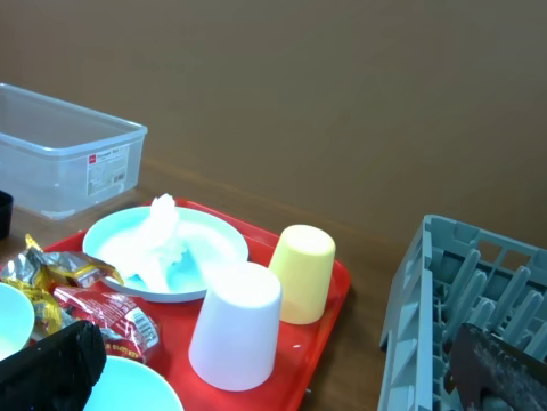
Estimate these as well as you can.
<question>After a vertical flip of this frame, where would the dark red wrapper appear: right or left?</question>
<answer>left</answer>
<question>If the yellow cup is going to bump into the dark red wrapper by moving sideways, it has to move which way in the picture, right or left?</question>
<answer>left</answer>
